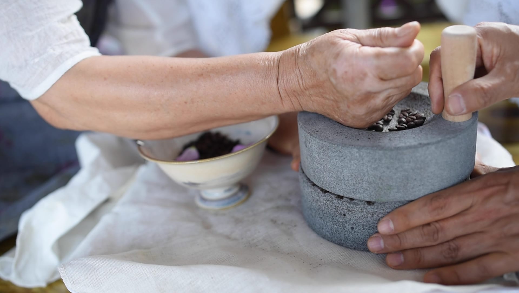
The camera is separated from the ceramic bowl at [214, 169] by 58.6 cm.
The distance between the camera and the granite hand mill at [386, 156] comes out to 48.4 cm.
Based on the photo, the length of the granite hand mill at [386, 156] is estimated at 19.1 cm.
